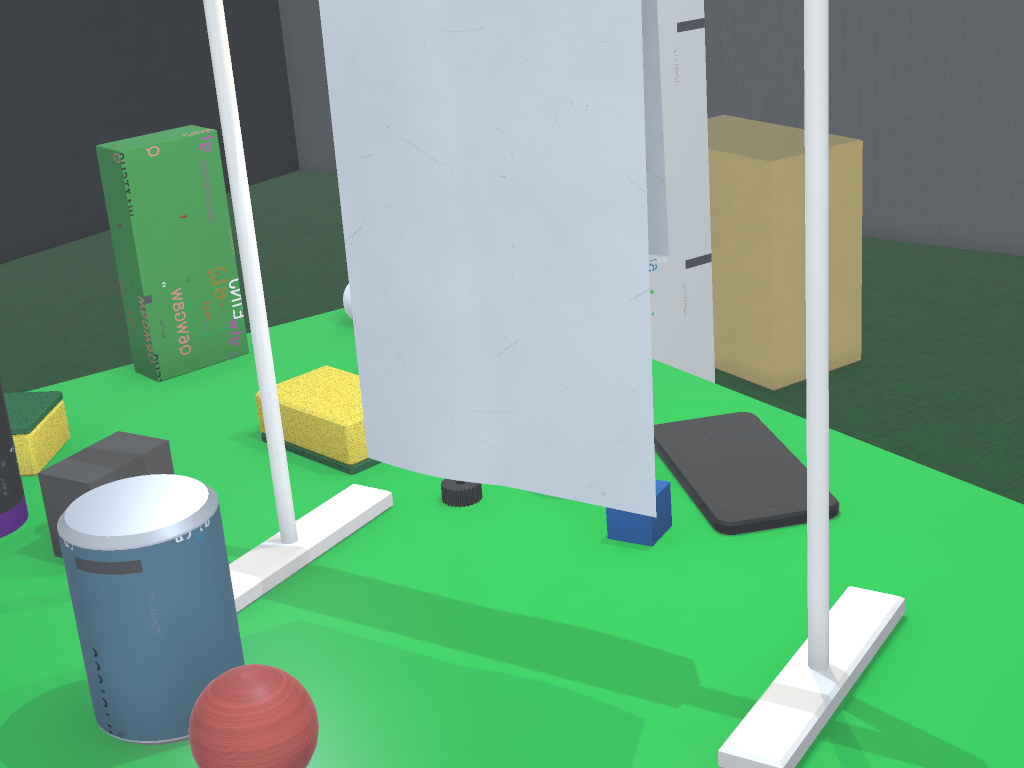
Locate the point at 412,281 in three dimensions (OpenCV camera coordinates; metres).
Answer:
(-0.049, -0.050, 0.753)

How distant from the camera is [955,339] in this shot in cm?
344.9

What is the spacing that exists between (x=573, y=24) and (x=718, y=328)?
8.892ft

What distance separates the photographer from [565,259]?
70.2 centimetres

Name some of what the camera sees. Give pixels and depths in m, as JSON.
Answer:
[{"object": "can", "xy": [150, 601], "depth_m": 0.689}, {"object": "ball", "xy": [253, 721], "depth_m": 0.648}]

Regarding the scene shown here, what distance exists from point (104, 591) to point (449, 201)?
0.240 m

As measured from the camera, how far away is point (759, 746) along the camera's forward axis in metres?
0.663

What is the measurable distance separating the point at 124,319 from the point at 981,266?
7.360 ft

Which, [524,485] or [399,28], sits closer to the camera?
[399,28]

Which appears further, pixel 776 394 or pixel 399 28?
pixel 776 394

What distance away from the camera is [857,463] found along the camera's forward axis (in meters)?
0.953

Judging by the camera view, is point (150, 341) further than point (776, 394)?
No

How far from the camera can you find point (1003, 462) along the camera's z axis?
9.283 ft

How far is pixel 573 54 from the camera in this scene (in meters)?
0.667

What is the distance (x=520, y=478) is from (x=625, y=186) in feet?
0.543

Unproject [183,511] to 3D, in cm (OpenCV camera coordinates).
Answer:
(-15.0, 5.8, 70.0)

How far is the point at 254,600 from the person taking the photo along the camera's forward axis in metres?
0.843

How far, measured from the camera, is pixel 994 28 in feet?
12.586
